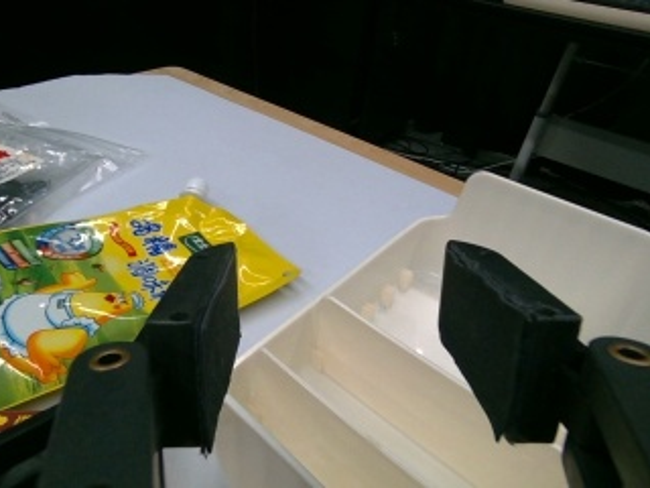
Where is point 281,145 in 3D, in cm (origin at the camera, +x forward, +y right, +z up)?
(50.0, -5.0, 11.2)

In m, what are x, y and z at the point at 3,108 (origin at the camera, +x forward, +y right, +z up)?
(0.489, -0.373, 0.157)

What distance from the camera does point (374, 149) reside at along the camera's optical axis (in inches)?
21.80

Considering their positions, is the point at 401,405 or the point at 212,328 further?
the point at 401,405

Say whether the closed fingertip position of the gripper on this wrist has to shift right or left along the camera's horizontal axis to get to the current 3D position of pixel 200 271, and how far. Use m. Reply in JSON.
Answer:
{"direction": "left", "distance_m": 0.028}

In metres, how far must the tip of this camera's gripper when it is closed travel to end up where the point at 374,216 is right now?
0.301

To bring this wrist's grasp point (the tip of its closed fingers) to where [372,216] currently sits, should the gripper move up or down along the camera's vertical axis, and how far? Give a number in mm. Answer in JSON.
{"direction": "up", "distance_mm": 32}

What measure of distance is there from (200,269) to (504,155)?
2.262 meters

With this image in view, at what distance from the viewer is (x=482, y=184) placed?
0.296 meters

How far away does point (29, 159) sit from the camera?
39.2cm

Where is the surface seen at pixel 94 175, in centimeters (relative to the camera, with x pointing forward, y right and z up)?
(40.4, -21.7, 6.4)

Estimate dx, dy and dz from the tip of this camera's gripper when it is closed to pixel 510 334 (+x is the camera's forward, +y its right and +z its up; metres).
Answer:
(-0.037, 0.028, -0.009)

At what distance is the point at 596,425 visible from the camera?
0.209 ft

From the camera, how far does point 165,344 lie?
0.068 m

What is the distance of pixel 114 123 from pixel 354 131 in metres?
1.363

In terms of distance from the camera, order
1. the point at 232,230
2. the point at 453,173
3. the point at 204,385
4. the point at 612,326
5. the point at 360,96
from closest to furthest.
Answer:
1. the point at 204,385
2. the point at 612,326
3. the point at 232,230
4. the point at 360,96
5. the point at 453,173

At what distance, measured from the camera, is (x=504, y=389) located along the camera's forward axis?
7.8 centimetres

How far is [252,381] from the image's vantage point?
0.205 metres

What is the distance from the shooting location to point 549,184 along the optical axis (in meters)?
1.965

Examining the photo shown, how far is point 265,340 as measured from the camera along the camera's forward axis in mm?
212

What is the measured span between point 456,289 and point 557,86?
5.389 ft

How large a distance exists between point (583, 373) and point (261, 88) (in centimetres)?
179.3

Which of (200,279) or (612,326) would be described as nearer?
(200,279)

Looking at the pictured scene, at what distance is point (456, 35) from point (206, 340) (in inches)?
84.13

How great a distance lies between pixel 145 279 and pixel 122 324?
0.149 feet

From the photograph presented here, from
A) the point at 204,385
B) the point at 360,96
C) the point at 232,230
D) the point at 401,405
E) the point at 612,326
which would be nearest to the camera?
the point at 204,385

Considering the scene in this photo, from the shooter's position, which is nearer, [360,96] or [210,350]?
[210,350]
